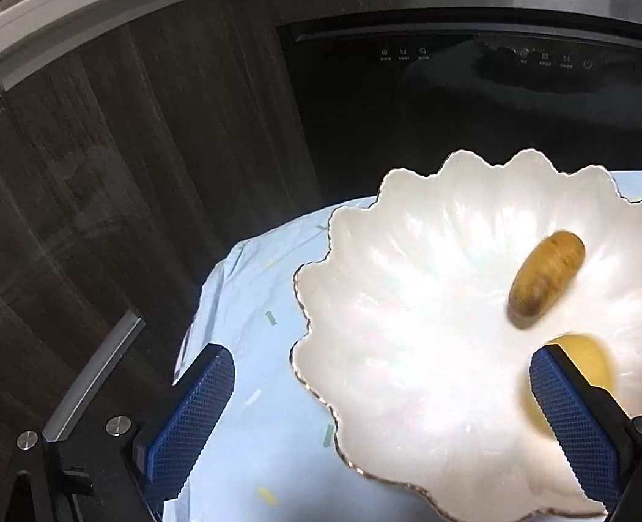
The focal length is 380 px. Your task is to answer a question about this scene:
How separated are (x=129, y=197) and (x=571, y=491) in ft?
1.649

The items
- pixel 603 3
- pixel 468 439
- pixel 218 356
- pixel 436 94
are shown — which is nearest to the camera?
pixel 218 356

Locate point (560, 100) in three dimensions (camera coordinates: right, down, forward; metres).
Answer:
(0.297, -0.204, 0.373)

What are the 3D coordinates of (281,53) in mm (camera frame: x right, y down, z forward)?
(-73, -326, 532)

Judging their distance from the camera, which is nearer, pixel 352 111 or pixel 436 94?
pixel 436 94

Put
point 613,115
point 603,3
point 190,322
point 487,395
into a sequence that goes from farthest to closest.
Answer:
point 190,322 → point 613,115 → point 603,3 → point 487,395

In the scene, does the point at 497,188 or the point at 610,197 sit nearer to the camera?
the point at 610,197

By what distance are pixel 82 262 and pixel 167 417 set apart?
0.391 m

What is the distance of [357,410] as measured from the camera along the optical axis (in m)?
0.200

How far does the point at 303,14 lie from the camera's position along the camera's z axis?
0.463 meters

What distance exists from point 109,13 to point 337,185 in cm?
49.1

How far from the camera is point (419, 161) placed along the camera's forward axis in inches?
22.13

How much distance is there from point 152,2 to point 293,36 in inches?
8.98

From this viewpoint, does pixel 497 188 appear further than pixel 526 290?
Yes

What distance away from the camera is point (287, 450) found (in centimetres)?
22.6

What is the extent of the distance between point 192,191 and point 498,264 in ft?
1.349

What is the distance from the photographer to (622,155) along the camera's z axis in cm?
36.8

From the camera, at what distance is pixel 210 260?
56.5cm

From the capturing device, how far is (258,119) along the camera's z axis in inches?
23.20

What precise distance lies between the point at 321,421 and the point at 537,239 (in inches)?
8.84

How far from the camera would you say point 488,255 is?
0.288m

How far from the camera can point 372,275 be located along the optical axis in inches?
10.82

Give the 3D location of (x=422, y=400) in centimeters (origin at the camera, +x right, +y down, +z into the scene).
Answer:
(6.2, 9.0, 22.2)
